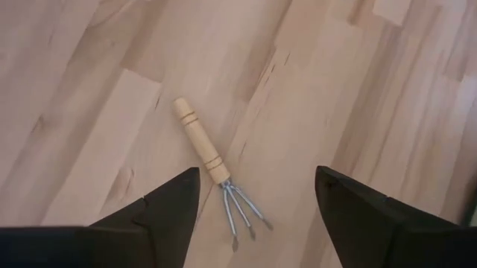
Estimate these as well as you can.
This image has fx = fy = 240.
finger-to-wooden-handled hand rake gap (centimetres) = 13.2
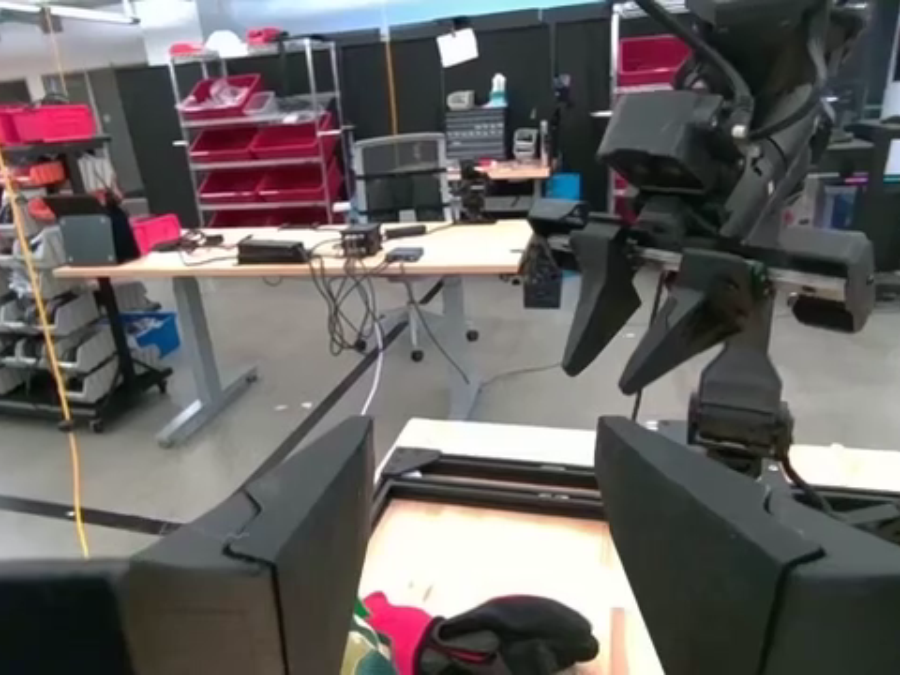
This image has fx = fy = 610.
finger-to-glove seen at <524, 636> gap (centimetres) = 40.2
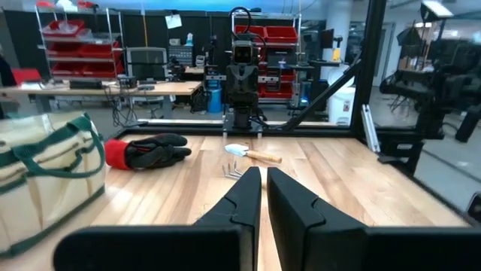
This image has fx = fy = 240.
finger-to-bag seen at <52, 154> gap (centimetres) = 33.9
